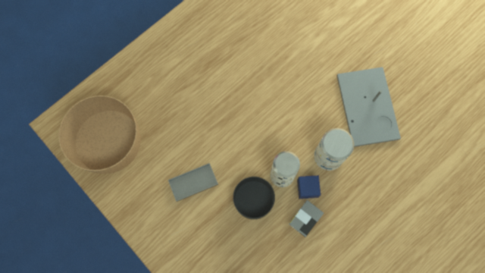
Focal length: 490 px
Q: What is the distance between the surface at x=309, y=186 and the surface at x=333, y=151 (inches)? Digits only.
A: 4.2
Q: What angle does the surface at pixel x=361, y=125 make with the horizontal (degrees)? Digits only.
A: 0
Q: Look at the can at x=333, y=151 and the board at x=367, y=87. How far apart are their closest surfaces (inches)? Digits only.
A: 1.0
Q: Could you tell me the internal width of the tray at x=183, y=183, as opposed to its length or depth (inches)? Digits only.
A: 1.9
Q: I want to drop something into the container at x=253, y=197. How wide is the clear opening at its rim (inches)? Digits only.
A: 3.4
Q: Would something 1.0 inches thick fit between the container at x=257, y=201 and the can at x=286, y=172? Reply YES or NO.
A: NO.
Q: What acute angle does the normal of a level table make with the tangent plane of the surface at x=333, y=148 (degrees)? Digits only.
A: 90
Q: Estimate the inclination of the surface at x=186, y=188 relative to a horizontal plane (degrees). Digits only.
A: 0
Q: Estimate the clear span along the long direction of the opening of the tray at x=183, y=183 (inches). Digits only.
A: 3.7
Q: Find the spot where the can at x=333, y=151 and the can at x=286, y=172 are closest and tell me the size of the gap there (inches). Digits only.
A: 2.1
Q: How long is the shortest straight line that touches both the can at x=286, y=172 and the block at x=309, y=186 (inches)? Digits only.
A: 0.3
